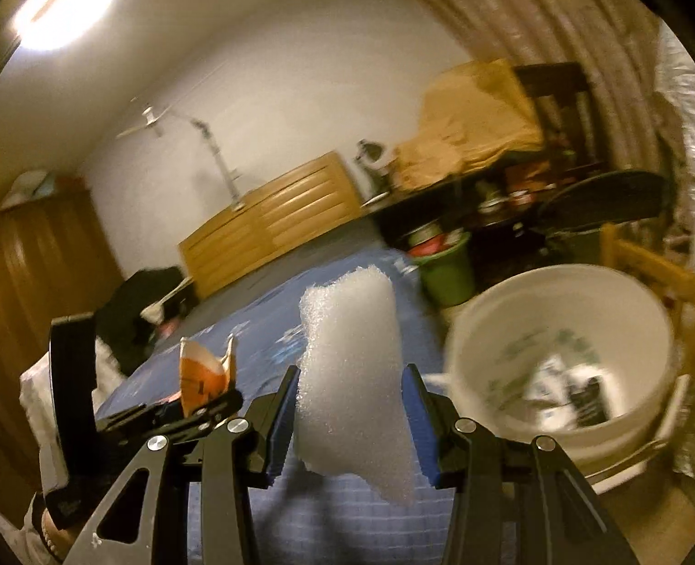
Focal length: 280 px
Prompt: Answer this for the image: the white bucket near (488, 336) closer to the camera than the spot at pixel (240, 208)?
Response: yes

Prompt: Tell me how far into the scene the spot at pixel (559, 340) sits, measured from the camera. (in feet)
Response: 1.1 feet

Prompt: The spot at pixel (373, 470) or the spot at pixel (429, 242): which one is farther away from the camera?
Response: the spot at pixel (429, 242)

